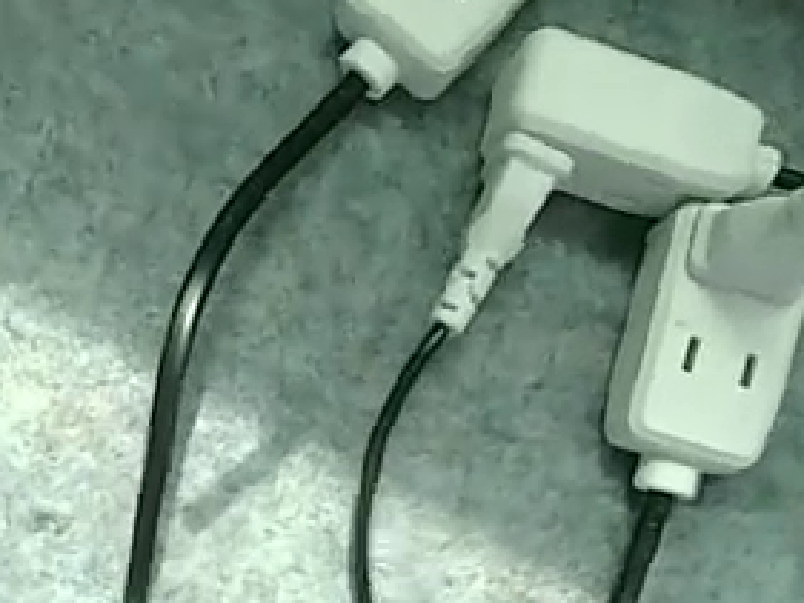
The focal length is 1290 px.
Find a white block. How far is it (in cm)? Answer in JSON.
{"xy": [625, 118], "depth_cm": 24.1}
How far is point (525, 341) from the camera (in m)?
0.264
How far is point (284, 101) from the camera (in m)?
0.263
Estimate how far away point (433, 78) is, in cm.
25.5
